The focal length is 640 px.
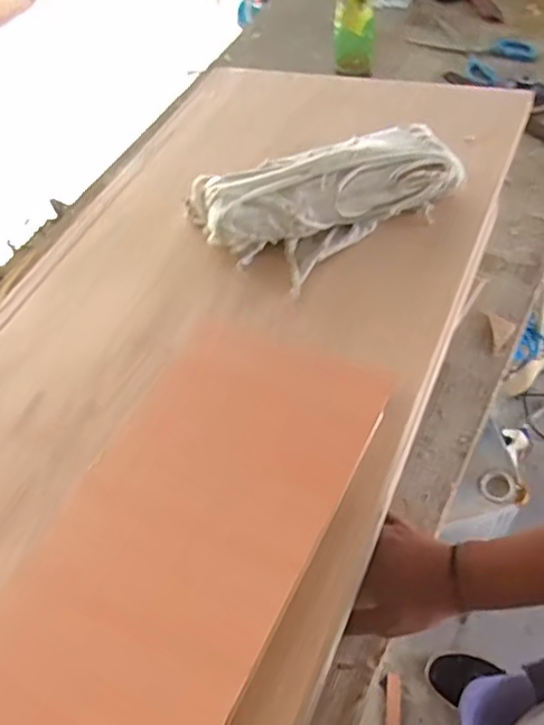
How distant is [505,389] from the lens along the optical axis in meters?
1.457

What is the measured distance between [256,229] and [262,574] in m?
0.269

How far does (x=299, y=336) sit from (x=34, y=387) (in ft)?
0.651

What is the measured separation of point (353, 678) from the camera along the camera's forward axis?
530 mm

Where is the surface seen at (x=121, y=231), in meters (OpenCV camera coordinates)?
(-0.131, -0.115, 0.565)

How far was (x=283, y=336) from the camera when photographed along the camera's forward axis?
17.50 inches

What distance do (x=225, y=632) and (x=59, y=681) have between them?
8.5 centimetres

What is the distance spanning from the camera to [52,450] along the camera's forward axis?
42.1 cm

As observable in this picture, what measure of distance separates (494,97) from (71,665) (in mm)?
568

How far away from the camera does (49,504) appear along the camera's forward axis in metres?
0.389

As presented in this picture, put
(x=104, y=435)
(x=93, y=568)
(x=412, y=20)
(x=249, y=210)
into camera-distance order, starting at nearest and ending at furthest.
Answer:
1. (x=93, y=568)
2. (x=104, y=435)
3. (x=249, y=210)
4. (x=412, y=20)

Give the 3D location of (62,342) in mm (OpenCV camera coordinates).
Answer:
(-163, -15, 506)

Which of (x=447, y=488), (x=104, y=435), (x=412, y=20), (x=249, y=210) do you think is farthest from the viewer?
(x=412, y=20)

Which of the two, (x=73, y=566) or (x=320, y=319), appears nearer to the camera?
(x=73, y=566)

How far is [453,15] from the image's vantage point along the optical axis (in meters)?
1.042

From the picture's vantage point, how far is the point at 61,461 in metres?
0.412

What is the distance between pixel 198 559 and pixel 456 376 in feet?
1.406

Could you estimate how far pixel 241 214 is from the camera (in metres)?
0.491

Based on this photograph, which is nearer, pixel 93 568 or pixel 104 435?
pixel 93 568

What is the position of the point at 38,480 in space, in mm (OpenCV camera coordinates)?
(-146, 74, 405)

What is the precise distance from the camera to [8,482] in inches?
16.13

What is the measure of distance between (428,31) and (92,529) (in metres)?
0.976

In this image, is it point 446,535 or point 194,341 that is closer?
point 194,341
